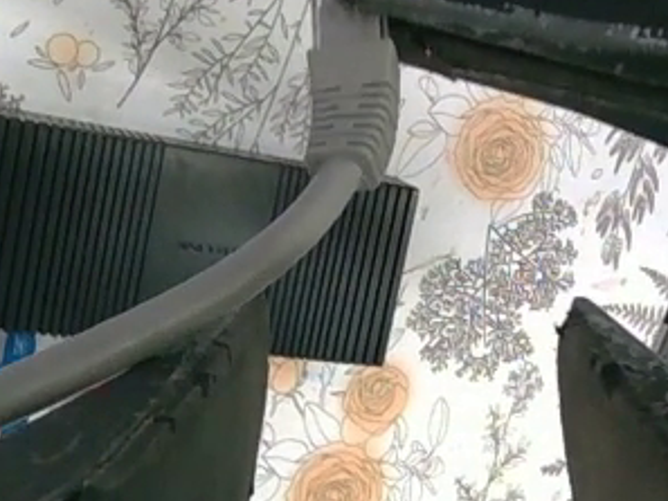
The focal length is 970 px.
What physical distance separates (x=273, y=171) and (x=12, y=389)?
0.672 ft

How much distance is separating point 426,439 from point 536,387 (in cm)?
5.2

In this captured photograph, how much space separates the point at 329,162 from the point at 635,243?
29.2 cm

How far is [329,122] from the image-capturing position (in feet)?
0.473

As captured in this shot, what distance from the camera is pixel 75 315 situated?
31.0 centimetres

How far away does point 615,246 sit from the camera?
1.316 feet

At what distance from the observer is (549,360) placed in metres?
0.402

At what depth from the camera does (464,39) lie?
150mm

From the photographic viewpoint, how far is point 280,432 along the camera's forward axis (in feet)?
1.212

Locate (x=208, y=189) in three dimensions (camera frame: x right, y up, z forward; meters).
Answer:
(-0.040, 0.020, 0.315)

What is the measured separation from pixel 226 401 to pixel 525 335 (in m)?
0.296

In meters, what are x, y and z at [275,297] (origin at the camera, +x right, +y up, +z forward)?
(-0.019, -0.015, 0.330)

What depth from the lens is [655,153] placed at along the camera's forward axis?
39.7 centimetres

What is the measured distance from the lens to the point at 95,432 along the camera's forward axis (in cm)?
9.3

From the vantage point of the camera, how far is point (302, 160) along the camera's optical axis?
349mm

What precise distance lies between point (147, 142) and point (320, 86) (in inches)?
6.69

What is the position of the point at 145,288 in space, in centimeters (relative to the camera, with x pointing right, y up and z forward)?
(-5.9, -1.2, 31.5)

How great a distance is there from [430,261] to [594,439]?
267 millimetres
